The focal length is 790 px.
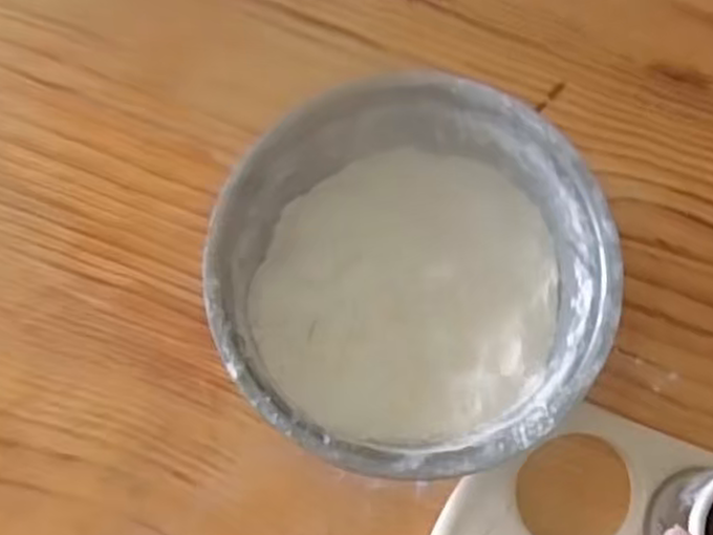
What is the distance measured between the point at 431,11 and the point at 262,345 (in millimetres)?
273

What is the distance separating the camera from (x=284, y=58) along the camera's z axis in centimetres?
54.3

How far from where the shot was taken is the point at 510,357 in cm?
45.6

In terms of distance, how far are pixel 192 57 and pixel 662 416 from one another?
15.32 inches

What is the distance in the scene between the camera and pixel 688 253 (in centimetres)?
50.7

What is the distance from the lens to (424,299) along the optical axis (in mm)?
478

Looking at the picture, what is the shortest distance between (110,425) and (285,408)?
13.6cm

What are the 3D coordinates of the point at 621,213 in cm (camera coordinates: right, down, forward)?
(17.6, -3.6, 51.1)

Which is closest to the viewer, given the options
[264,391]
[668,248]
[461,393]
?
[264,391]

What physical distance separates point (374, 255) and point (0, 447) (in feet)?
0.809

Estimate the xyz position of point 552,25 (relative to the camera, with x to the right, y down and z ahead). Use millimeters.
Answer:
(139, -171, 548)

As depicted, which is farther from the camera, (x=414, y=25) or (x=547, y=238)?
(x=414, y=25)

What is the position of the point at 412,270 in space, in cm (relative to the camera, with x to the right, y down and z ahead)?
(3.5, 0.2, 48.7)

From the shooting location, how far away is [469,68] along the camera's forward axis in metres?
0.549

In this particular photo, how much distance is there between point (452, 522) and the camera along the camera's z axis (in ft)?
1.471

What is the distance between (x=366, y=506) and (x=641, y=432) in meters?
0.172

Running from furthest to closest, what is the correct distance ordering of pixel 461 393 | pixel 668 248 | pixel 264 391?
pixel 668 248, pixel 461 393, pixel 264 391

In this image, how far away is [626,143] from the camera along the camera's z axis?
52.5cm

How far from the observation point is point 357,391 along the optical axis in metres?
0.451

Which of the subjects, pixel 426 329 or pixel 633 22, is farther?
pixel 633 22

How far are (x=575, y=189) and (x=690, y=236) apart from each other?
12.0cm

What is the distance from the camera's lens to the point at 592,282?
0.433m

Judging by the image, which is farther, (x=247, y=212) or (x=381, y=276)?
(x=381, y=276)
